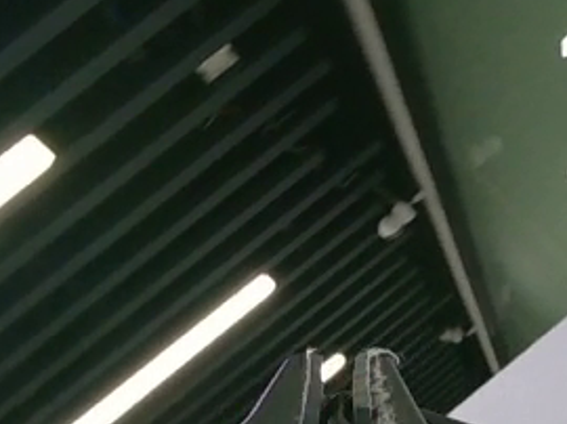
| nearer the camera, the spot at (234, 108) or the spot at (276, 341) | The spot at (234, 108). |
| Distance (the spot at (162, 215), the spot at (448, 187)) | 0.95 metres. |
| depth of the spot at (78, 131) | 1.78 metres. |
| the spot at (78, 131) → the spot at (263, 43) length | 0.49 metres. |
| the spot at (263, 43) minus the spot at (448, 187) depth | -0.61 metres. |
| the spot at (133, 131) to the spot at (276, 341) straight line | 1.01 metres. |
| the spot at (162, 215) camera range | 2.14 metres. |
